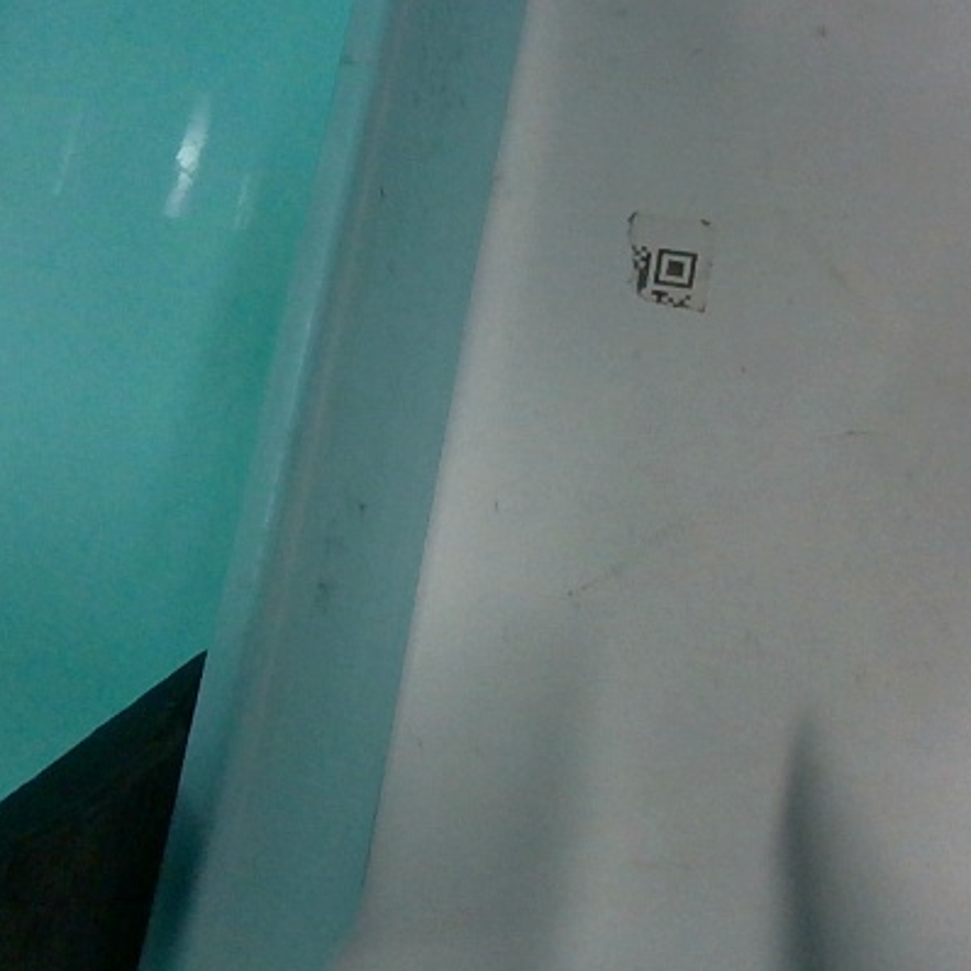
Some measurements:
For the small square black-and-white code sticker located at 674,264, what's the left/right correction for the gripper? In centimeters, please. Should be 1.1 cm to the right.
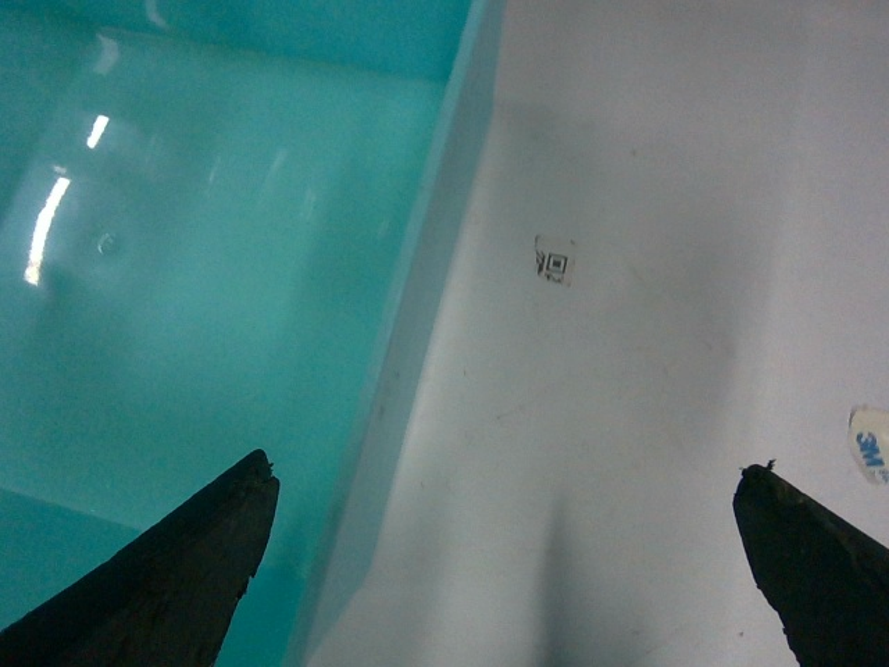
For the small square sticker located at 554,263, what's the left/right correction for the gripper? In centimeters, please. Should be 2.8 cm to the right.
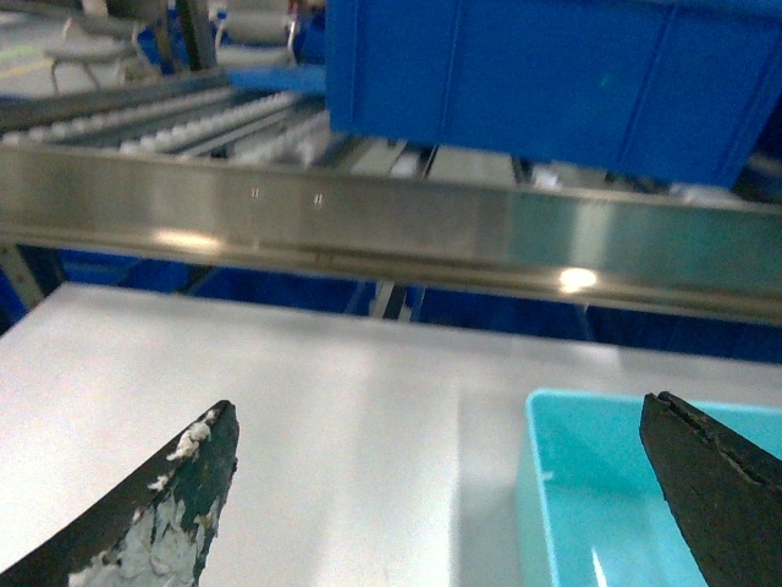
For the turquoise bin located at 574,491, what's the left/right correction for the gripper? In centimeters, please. Should be 12.4 cm to the right.
